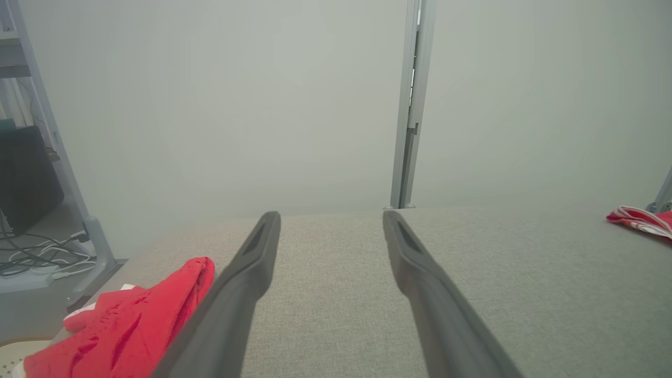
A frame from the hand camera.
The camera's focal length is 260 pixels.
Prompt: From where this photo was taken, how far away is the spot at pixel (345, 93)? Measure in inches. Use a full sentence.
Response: From where the picture was taken, the spot at pixel (345, 93) is about 27.0 inches away.

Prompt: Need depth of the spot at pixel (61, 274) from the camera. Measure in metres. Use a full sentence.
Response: The spot at pixel (61, 274) appears at a camera distance of 0.871 metres.

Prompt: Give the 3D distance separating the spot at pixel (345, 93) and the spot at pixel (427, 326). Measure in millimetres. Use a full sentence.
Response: Taking depth into account, the spot at pixel (345, 93) and the spot at pixel (427, 326) are 698 millimetres apart.

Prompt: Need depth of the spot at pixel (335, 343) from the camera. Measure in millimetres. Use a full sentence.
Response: The distance between the lens and the spot at pixel (335, 343) is 235 millimetres.

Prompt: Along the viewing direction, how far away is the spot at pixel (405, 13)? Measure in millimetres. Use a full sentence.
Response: Relative to the camera, the spot at pixel (405, 13) sits at a depth of 624 millimetres.

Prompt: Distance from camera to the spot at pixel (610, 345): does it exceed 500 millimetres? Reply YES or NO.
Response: NO

